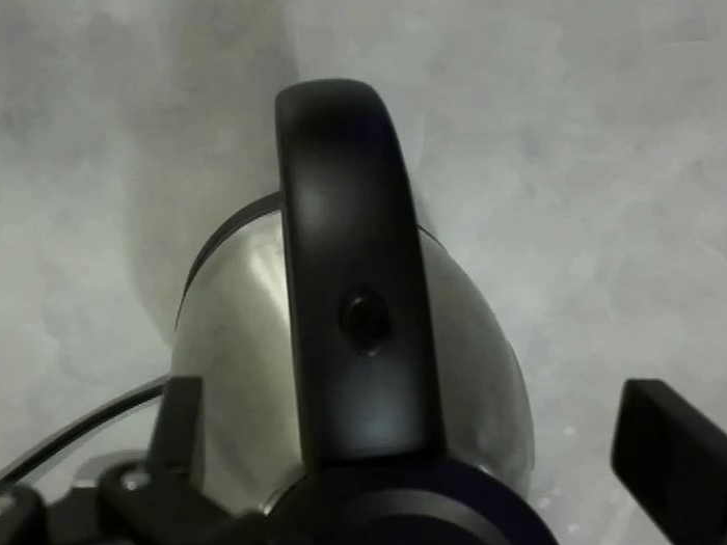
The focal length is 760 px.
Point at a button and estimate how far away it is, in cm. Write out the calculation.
Pixel: (366, 321)
Endpoints: (349, 300), (385, 339)
Span in pixels = sqrt((385 - 349)^2 + (339 - 300)^2) = 53 px
Real span: about 1.4 cm
Distance from the camera = focal length * real span / span in pixels = 760 * 1.4 / 53 = 20.1 cm
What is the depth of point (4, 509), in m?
0.10
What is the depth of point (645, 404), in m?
0.15
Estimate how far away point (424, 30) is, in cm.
39.2
